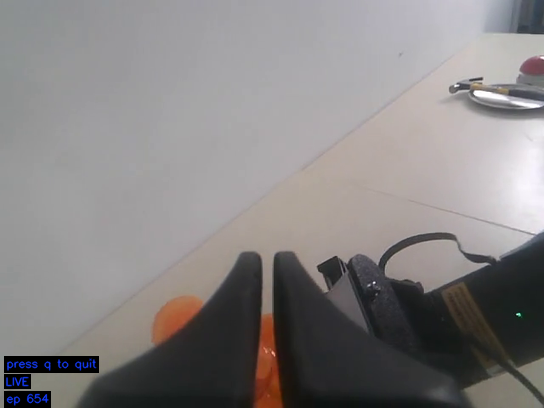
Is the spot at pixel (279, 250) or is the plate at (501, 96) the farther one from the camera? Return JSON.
{"value": "plate at (501, 96)"}
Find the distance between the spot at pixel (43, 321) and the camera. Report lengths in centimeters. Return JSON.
{"value_cm": 50.0}
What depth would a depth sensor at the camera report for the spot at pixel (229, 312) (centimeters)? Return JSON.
{"value_cm": 8.1}
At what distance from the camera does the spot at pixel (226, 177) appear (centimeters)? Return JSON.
{"value_cm": 66.3}
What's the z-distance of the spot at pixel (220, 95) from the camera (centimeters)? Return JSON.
{"value_cm": 60.4}
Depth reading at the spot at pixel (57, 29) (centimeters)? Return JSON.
{"value_cm": 41.3}
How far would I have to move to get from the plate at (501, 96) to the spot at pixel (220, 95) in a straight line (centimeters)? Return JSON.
{"value_cm": 67.2}
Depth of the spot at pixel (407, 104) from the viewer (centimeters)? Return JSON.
{"value_cm": 102.5}
